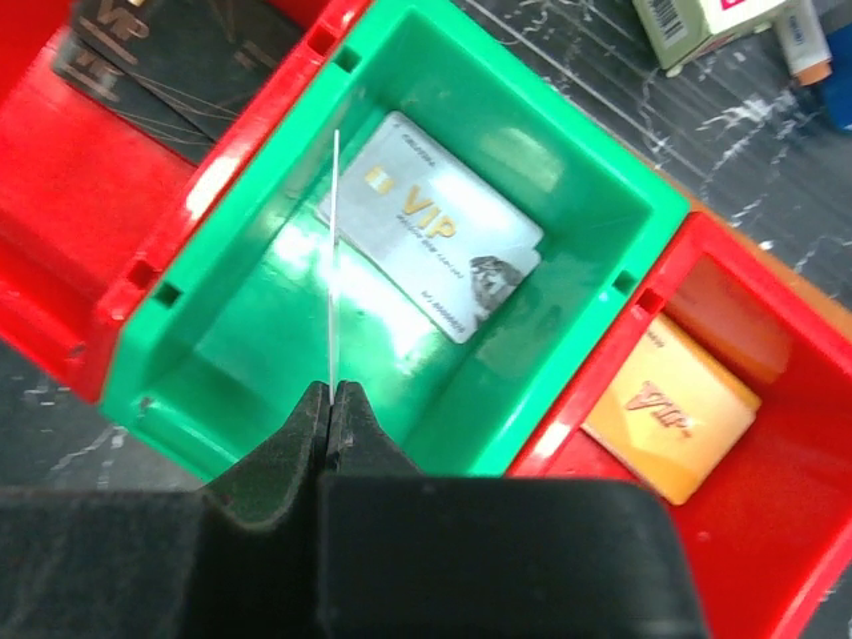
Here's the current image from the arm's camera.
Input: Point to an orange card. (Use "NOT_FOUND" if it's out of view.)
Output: 670,406
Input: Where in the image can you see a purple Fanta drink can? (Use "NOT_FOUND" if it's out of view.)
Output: NOT_FOUND
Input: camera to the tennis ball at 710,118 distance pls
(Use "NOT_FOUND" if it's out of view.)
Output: NOT_FOUND
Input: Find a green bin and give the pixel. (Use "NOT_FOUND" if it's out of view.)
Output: 252,346
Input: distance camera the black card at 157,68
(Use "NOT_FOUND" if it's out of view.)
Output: approximately 22.8 centimeters
